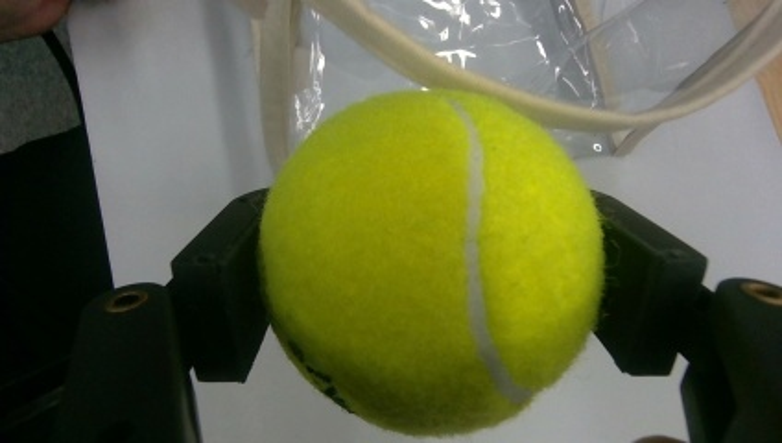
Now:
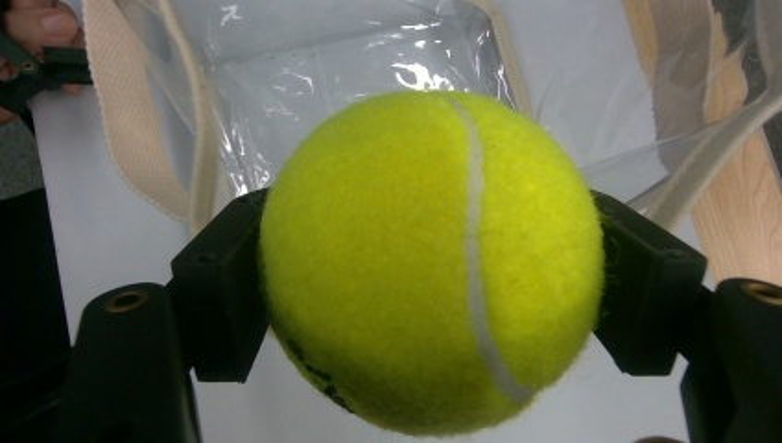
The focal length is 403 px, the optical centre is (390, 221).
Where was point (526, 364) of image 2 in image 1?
on the gripper
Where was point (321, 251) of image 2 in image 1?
moved
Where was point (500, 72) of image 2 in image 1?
out of view
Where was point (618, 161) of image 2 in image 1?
[683, 62]
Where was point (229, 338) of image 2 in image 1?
on the gripper
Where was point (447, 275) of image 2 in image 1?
moved
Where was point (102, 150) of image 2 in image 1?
[137, 59]
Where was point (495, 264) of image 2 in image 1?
moved
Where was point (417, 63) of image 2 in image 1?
out of view
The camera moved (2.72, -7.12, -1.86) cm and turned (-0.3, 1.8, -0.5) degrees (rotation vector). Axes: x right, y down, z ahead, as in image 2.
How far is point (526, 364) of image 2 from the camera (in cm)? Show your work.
Same point in image 1: it moves with the camera, so can't triangulate
Depth ≈ 6.5 cm
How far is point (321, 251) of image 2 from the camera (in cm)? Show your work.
Same point in image 1: it moved, so can't triangulate
Depth ≈ 6.7 cm
